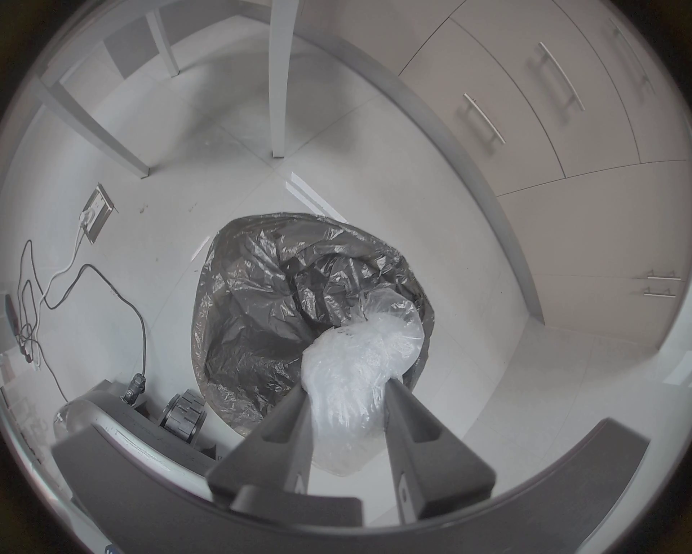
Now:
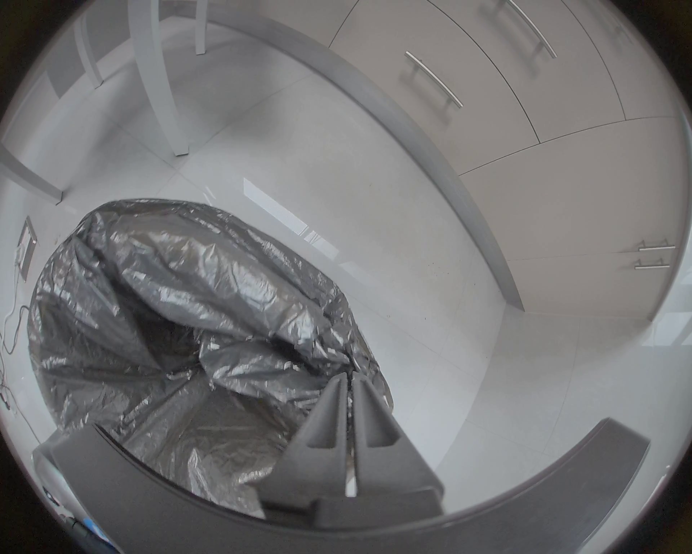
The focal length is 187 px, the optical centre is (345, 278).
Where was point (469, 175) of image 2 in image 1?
[505, 197]
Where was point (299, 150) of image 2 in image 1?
[371, 166]
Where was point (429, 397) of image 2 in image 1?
[450, 386]
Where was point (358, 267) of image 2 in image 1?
[410, 264]
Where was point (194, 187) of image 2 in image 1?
[291, 186]
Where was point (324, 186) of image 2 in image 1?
[390, 197]
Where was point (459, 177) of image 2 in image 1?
[496, 198]
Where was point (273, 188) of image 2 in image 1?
[352, 196]
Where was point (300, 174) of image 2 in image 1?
[372, 186]
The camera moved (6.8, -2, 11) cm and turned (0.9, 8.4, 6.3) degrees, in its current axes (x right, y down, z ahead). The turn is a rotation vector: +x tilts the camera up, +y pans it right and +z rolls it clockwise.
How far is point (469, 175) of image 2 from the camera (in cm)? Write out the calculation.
In image 1: (505, 197)
Lens distortion: too large to triangulate
Depth by eye ≈ 39.4 cm
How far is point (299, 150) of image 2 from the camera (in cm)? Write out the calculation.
In image 1: (371, 166)
Lens distortion: too large to triangulate
Depth by eye ≈ 34.0 cm
